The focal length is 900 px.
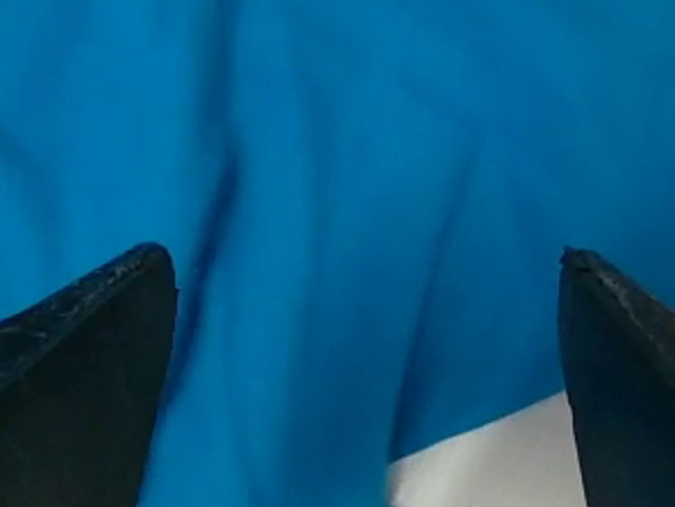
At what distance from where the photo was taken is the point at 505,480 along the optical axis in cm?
24.2

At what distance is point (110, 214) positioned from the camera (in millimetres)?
241

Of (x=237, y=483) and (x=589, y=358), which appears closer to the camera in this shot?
(x=589, y=358)

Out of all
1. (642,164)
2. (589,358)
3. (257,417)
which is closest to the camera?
(589,358)

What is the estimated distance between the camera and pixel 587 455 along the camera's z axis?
125mm

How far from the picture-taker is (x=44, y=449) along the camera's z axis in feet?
0.33

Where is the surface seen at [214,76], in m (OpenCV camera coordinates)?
(-0.032, -0.047, 0.233)

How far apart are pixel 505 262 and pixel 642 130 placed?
0.159 ft

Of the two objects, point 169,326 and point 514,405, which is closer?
point 169,326

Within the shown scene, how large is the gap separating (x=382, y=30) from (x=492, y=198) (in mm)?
52

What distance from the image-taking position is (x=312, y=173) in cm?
23.3

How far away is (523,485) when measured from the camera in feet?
0.79

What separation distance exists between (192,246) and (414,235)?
2.29 inches

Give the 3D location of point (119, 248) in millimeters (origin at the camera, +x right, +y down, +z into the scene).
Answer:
(-58, -2, 241)

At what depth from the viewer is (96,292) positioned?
0.12 m

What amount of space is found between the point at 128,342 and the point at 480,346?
126 millimetres

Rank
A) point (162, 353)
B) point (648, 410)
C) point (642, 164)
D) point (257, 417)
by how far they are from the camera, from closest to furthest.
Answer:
1. point (648, 410)
2. point (162, 353)
3. point (642, 164)
4. point (257, 417)

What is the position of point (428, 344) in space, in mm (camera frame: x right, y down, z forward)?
(24, 23, 236)

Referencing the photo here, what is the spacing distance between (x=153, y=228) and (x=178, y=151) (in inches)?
0.84

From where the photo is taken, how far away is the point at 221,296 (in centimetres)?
24.0

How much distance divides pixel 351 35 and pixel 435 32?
22mm

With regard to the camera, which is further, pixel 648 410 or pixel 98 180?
pixel 98 180

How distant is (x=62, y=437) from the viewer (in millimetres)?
105
